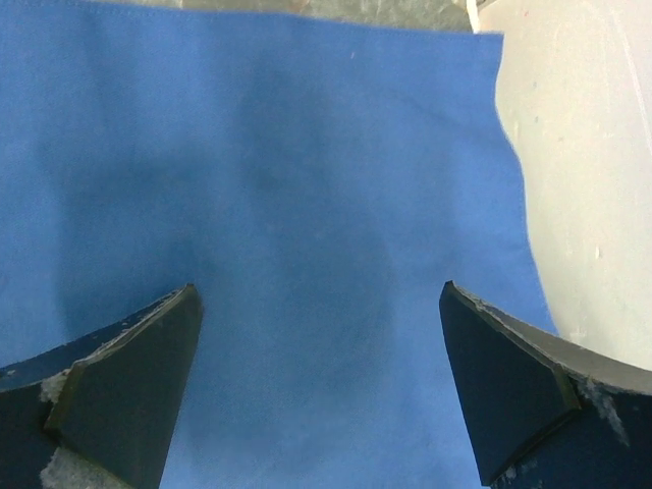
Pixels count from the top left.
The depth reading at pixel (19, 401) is 6 cm.
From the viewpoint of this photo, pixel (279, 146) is 17 cm away.
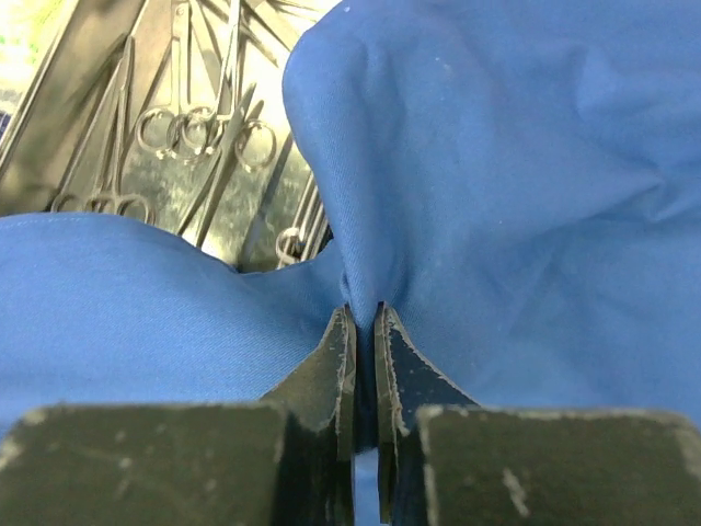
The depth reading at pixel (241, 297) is 17 cm.
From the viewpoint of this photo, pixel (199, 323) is 17 cm away.
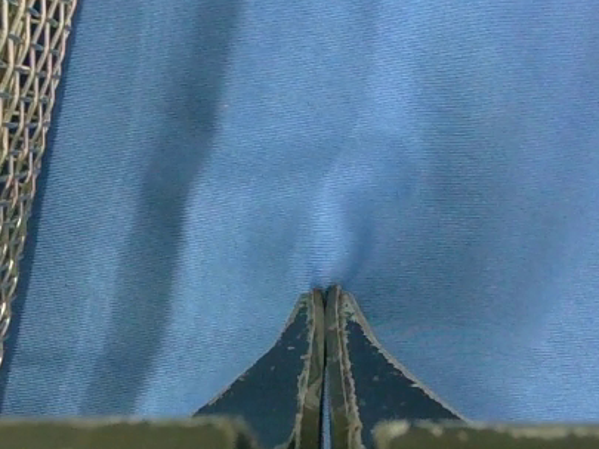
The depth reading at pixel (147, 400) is 16 cm.
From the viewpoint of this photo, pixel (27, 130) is 13 cm away.
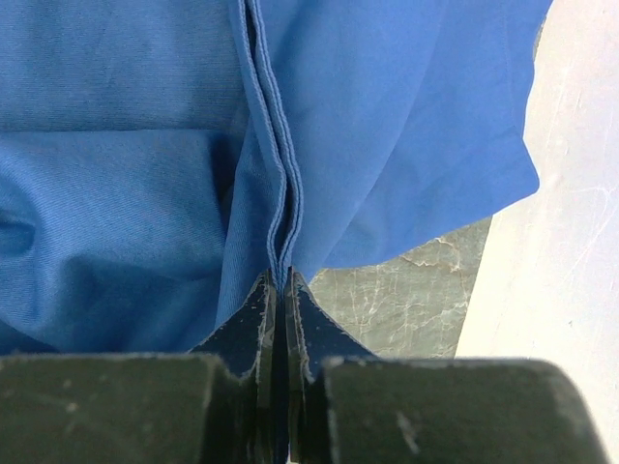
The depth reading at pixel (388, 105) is 25 cm.
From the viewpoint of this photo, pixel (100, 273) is 17 cm away.
